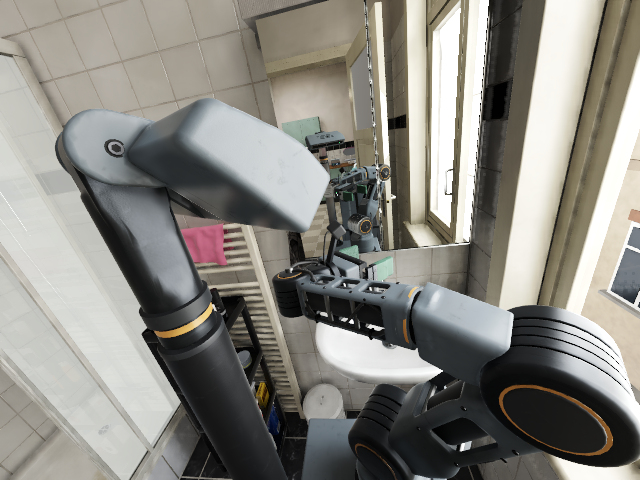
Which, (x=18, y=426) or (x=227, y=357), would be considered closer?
(x=227, y=357)

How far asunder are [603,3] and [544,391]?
2.592ft

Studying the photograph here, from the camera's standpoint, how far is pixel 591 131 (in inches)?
21.75

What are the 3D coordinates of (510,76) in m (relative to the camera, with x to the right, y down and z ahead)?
(0.514, -0.441, 0.649)

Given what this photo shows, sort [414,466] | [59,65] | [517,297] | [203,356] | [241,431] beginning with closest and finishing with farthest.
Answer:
[203,356] → [241,431] → [414,466] → [517,297] → [59,65]

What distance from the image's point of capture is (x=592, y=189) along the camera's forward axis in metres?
0.576

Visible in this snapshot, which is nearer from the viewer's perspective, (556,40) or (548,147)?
(556,40)

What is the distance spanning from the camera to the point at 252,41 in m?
0.788

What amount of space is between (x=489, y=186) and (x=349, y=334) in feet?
2.479

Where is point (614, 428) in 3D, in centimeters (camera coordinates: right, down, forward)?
(20.3, 13.0, 16.6)

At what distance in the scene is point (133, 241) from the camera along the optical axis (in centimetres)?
15.4

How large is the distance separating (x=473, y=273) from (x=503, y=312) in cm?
87.5

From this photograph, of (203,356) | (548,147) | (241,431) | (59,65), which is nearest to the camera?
(203,356)

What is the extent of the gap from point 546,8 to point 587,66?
159 mm

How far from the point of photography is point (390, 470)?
1.204ft

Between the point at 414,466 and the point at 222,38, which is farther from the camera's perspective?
the point at 222,38

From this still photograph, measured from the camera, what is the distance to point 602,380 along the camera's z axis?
172mm

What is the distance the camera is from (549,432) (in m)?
0.193

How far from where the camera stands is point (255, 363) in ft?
3.600

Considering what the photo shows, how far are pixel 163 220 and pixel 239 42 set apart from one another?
90.8cm

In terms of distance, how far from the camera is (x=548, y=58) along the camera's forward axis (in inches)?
21.14

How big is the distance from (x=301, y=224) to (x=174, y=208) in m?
0.160

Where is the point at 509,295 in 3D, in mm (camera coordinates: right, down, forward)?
(617, 181, 784)
